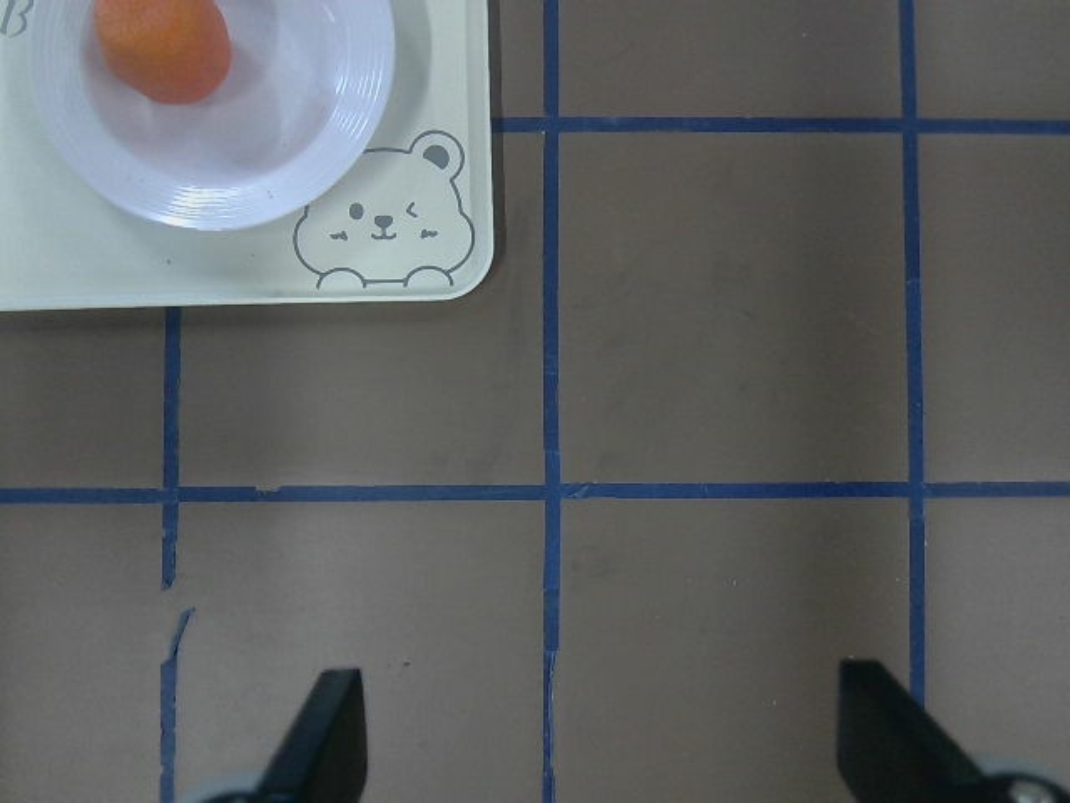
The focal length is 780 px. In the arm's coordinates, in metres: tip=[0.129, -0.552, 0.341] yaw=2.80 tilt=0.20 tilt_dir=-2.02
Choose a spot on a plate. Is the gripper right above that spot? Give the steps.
Plate: pixel (311, 126)
Where the gripper would land: (549, 535)
Offset right in the picture ≈ -0.149 m
Offset up in the picture ≈ 0.267 m
Picture right, in the arm's axes = (cos(yaw), sin(yaw)) = (cos(2.80), sin(2.80)) = (-0.942, 0.335)
Picture up, in the arm's axes = (-sin(yaw), cos(yaw)) = (-0.335, -0.942)
Move = offset right × picture right + offset up × picture up = -0.149 × (-0.942, 0.335) + 0.267 × (-0.335, -0.942) = (0.051, -0.301) m
Goal = tip + move = (0.129, -0.552) + (0.051, -0.301) = (0.180, -0.853) m
Distance to move = √(0.051² + (-0.301)²) = 0.305 m
Lined up (within 0.02 m)? 0.305 ≥ 0.02, so no
